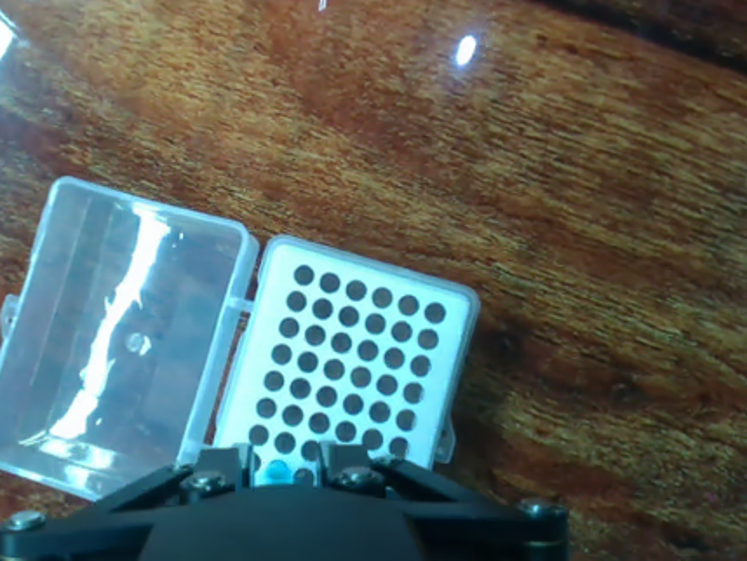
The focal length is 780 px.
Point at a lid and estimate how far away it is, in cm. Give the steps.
Position in the image: (94, 415)
Endpoints: (72, 491), (155, 203)
Span in the image = sqrt((155 - 72)**2 + (491 - 203)**2) = 300 px
True span ~ 13.1 cm
Distance from the camera = focal length * true span / span in the image = 780 * 13.1 / 300 = 34.1 cm
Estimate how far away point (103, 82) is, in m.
0.367
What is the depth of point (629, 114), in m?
0.363
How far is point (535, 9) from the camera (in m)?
0.368
